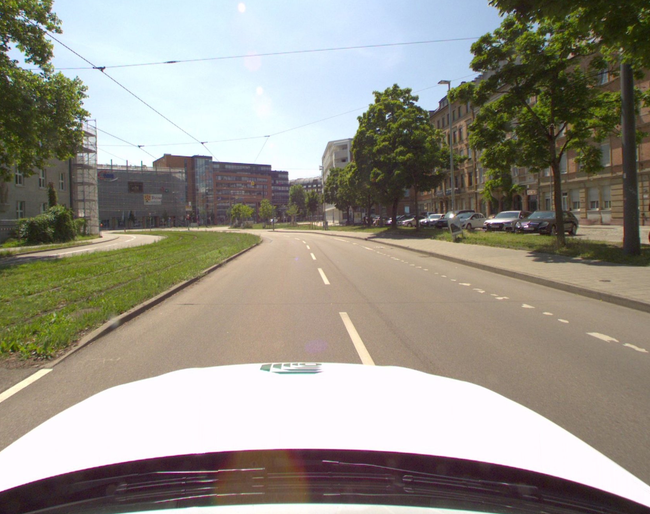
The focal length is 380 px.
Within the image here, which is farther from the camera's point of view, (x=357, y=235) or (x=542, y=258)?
(x=357, y=235)

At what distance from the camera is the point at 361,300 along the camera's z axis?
7.61m

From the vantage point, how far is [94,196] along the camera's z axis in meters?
42.8

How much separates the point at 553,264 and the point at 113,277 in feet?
40.6

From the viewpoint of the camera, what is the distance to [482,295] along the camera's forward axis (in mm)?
8289

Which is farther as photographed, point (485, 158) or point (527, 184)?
point (527, 184)

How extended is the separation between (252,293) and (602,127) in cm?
1493

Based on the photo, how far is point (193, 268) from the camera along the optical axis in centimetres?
1134

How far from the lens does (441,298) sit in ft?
26.1

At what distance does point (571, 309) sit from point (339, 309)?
395 cm

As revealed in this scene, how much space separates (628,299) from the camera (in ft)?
23.9

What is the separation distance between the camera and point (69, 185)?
132 feet

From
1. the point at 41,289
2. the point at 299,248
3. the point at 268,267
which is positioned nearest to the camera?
the point at 41,289

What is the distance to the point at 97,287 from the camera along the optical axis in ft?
27.7

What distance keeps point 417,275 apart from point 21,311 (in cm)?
932

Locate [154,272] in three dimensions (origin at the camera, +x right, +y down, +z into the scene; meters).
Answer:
(-5.26, 0.48, 11.13)

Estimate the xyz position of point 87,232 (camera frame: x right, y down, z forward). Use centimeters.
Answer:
(-2596, -254, 3841)

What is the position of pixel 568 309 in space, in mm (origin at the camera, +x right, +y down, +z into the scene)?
(4095, 847, 7070)

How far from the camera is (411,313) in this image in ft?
21.7

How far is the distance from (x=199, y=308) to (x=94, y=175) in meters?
45.7

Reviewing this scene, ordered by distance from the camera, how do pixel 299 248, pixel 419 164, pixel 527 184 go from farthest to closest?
pixel 527 184
pixel 419 164
pixel 299 248

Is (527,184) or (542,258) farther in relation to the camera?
(527,184)

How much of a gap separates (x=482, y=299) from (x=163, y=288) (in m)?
6.47
